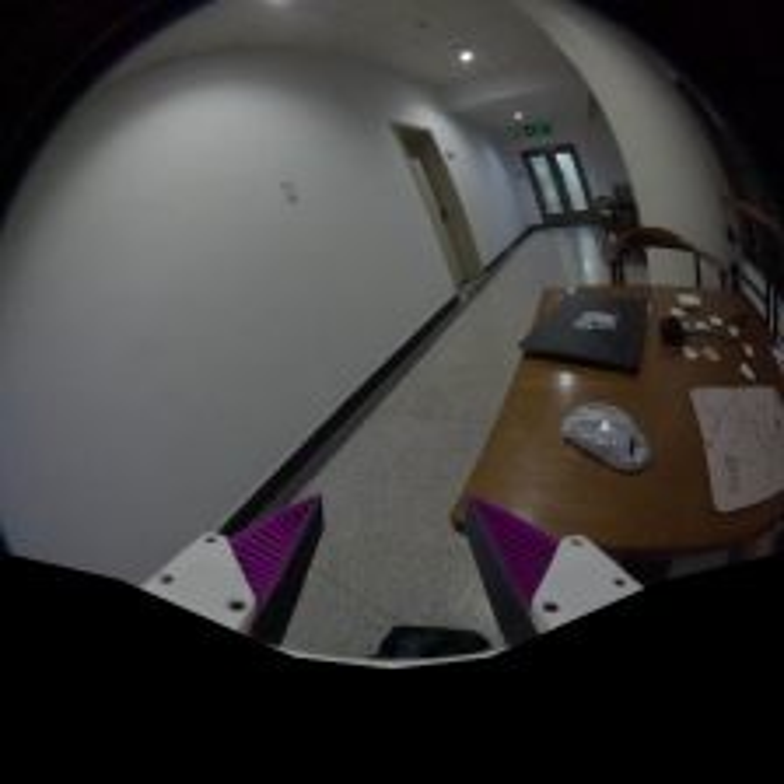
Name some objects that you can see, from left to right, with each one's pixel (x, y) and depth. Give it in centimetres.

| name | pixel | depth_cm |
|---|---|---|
| small white piece | [204, 579] | 6.7 |
| beige door | [435, 211] | 318.1 |
| glass double door | [558, 176] | 471.9 |
| black laptop | [579, 330] | 49.2 |
| small white piece | [579, 579] | 6.9 |
| white computer mouse | [607, 435] | 27.5 |

